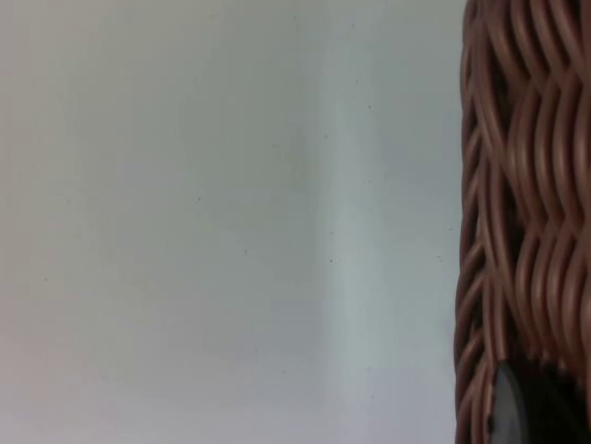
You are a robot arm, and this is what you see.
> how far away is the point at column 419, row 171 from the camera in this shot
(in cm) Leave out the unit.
43.9
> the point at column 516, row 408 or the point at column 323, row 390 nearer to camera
point at column 516, row 408
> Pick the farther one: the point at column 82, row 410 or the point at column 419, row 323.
point at column 419, row 323
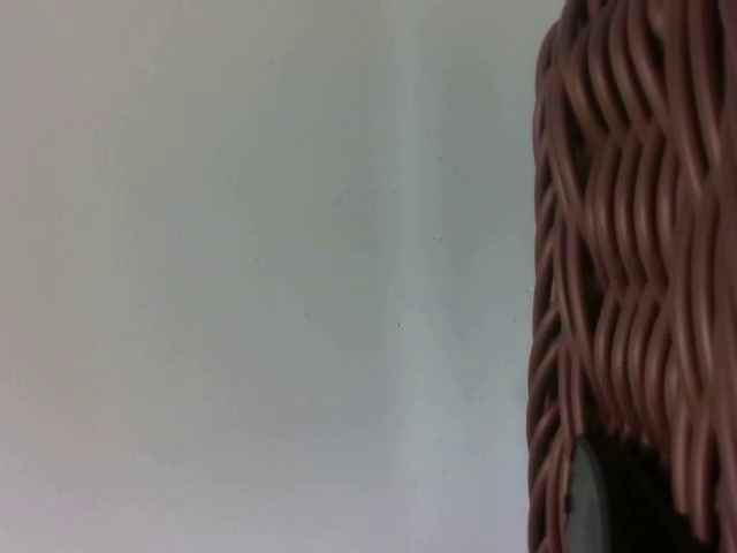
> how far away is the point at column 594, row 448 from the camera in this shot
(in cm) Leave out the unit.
10.8
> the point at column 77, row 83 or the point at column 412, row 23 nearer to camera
point at column 77, row 83
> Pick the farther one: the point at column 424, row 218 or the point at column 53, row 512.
point at column 424, row 218
